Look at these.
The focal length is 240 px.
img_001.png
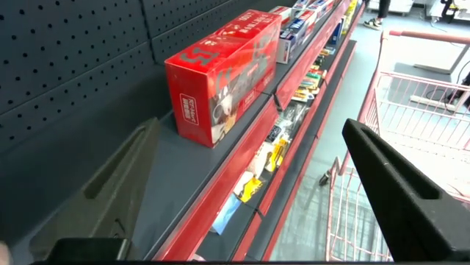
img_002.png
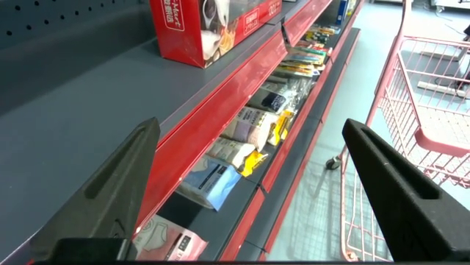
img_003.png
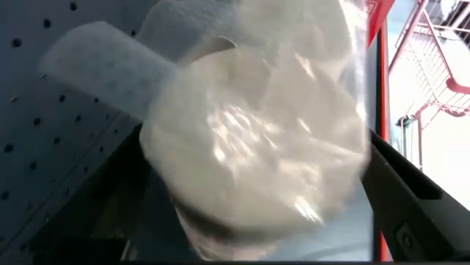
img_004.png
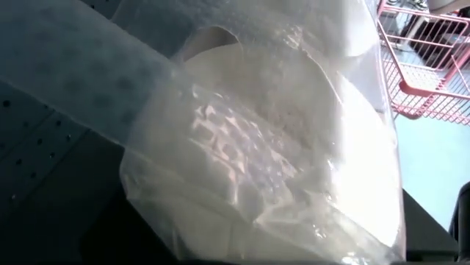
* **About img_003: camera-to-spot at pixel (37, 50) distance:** 6.9 in
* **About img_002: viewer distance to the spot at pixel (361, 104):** 69.9 in
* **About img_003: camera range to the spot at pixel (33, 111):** 7.2 in
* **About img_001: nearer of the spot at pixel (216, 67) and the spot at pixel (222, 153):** The spot at pixel (216, 67)
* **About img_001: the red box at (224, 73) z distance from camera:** 12.1 in
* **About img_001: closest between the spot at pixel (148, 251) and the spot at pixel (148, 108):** The spot at pixel (148, 251)
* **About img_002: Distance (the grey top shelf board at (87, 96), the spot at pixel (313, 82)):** 35.4 in
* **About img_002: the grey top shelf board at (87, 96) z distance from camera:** 9.9 in
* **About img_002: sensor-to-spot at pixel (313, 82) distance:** 39.0 in
